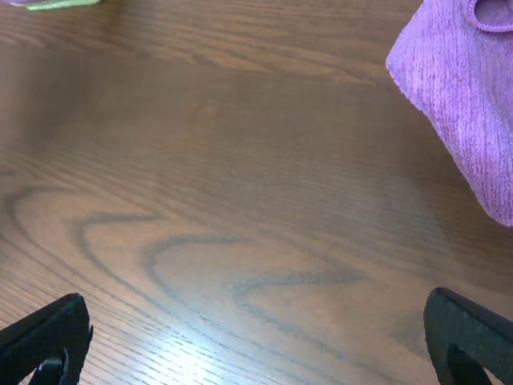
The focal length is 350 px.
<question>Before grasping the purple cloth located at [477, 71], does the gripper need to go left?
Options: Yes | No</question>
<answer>No</answer>
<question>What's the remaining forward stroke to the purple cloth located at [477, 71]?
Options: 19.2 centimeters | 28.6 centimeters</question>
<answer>19.2 centimeters</answer>
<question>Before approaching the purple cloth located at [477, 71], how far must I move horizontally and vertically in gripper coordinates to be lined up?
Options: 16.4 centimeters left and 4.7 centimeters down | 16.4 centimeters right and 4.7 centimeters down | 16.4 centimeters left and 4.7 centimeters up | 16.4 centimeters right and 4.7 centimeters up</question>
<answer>16.4 centimeters right and 4.7 centimeters up</answer>
